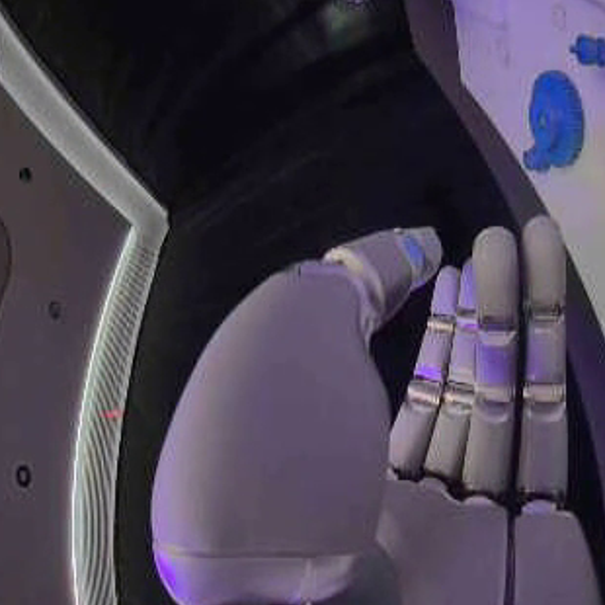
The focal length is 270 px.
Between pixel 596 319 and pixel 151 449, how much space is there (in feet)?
5.108

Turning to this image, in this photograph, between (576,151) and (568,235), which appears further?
(568,235)

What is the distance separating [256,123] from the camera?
4.387ft

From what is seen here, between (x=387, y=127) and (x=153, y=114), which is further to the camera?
(x=153, y=114)

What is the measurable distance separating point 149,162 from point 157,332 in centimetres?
87.4

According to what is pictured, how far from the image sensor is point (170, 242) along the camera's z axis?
1630 millimetres

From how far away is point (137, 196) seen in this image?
161.0 centimetres

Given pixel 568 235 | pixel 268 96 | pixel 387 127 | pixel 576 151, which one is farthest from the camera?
pixel 268 96

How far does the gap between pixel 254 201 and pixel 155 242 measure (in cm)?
88.9

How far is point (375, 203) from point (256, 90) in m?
0.853

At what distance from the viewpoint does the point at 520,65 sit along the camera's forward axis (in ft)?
0.473

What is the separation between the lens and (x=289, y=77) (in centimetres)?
114.1

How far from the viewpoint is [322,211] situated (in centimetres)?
96.2

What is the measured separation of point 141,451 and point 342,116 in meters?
1.646

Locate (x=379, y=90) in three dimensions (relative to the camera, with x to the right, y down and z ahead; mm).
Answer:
(308, -778, 1026)

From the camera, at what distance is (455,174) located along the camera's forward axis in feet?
2.233

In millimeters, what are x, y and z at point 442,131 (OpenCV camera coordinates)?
(474, -509, 789)

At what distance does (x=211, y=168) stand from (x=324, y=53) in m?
0.865

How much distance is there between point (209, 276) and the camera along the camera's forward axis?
4.067 feet

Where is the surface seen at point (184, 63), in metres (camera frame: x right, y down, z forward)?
(-0.633, -0.936, 1.090)

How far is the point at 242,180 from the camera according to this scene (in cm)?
135.0

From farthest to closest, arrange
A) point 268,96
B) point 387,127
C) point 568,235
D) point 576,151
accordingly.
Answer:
point 268,96, point 387,127, point 568,235, point 576,151

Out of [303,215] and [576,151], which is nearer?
[576,151]
